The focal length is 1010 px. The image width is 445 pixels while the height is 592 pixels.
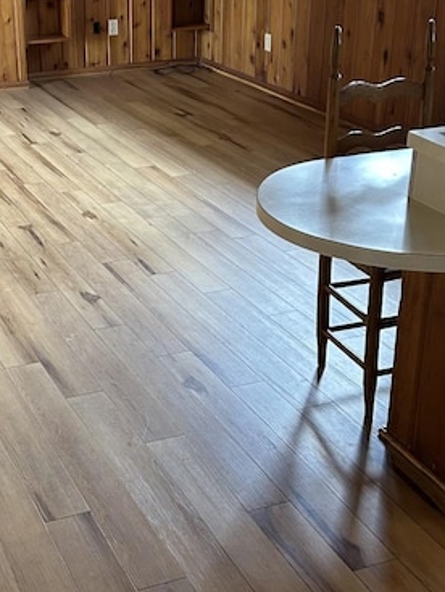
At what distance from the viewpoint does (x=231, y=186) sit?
202 inches

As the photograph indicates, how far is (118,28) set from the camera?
7.43 m

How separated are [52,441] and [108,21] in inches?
201

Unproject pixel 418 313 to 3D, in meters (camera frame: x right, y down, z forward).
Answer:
(0.51, 0.05, 2.72)

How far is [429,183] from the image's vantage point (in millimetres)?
2493

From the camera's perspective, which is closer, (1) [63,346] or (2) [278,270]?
(1) [63,346]

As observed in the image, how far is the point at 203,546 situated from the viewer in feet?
8.14

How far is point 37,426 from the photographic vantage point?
9.69 ft

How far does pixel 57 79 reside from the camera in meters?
7.29

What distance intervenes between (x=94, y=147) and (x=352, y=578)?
383 cm

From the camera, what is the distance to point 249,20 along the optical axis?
7.04 meters

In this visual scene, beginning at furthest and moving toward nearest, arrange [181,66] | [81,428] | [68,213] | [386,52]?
[181,66] → [386,52] → [68,213] → [81,428]

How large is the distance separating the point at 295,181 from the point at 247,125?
3.65 meters

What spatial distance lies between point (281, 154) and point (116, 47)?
2.42 m

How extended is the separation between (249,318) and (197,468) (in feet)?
3.30

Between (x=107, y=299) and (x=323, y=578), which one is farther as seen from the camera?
(x=107, y=299)

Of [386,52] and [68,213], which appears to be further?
[386,52]

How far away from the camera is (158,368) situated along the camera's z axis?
3.31 meters

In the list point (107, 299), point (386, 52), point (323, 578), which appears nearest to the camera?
point (323, 578)

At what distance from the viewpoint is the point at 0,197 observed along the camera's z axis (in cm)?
491

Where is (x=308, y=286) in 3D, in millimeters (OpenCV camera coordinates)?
(333, -37, 3991)

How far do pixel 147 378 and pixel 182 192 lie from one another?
76.2 inches

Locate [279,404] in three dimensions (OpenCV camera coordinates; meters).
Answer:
(0.17, 0.33, 3.13)
